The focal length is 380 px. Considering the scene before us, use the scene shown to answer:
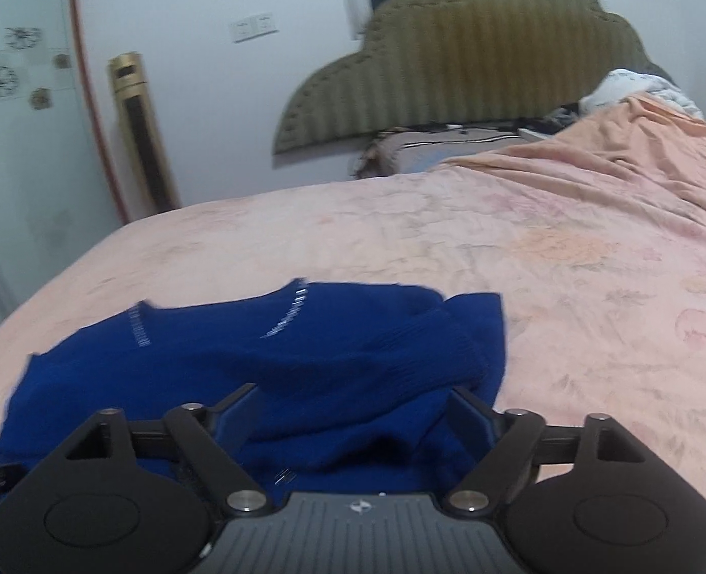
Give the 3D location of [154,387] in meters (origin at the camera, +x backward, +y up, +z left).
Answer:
(-0.248, -0.074, 0.150)

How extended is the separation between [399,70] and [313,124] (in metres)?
0.39

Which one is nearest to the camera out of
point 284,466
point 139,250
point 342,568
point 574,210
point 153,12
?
point 342,568

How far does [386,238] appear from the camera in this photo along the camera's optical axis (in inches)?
16.97

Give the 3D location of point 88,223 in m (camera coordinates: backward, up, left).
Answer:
(-1.195, 0.259, 1.035)

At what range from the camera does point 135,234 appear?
0.68 metres

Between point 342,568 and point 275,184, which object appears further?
point 275,184

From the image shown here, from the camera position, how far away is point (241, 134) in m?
1.36

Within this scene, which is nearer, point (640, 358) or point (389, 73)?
point (640, 358)

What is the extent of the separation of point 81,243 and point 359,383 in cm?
140.8

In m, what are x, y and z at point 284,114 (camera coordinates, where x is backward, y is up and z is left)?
(-1.316, 0.657, 0.263)

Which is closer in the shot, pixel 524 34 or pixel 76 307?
pixel 76 307

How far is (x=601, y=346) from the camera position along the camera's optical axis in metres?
0.22

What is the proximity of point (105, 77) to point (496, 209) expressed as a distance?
1.63 meters

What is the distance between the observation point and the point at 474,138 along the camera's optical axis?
1.12 meters

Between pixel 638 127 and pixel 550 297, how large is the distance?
1.685 ft

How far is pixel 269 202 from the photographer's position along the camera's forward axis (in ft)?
2.16

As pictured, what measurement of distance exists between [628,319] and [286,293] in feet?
0.97

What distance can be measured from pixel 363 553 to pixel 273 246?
45.0 centimetres

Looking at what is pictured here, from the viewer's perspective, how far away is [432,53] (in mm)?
1215

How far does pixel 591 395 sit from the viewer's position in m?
0.19

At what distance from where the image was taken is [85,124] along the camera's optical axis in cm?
118.2

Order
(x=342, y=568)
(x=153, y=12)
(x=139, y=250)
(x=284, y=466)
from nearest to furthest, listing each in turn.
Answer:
(x=342, y=568) < (x=284, y=466) < (x=139, y=250) < (x=153, y=12)
